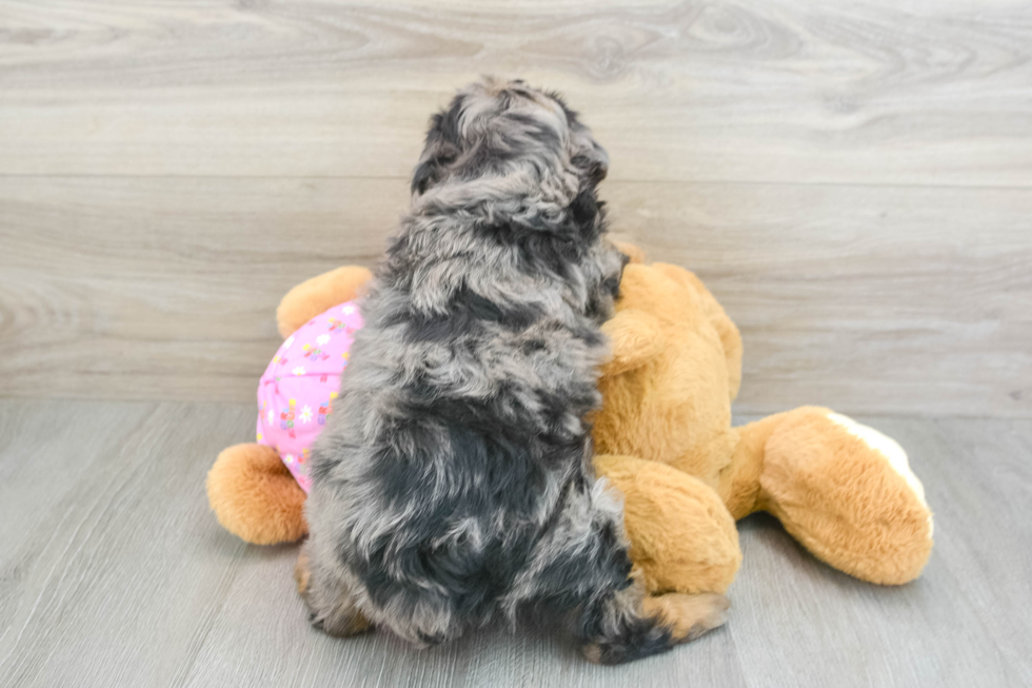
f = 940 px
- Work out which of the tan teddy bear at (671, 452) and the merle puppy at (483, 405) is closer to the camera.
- The merle puppy.
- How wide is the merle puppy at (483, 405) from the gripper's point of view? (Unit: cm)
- Approx. 12.8 cm.
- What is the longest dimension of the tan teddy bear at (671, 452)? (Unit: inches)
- Approx. 15.7 in.
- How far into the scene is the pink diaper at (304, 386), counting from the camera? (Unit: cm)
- Approx. 54.8 cm.
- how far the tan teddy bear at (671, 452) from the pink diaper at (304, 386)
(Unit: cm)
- Approx. 21.5 cm.
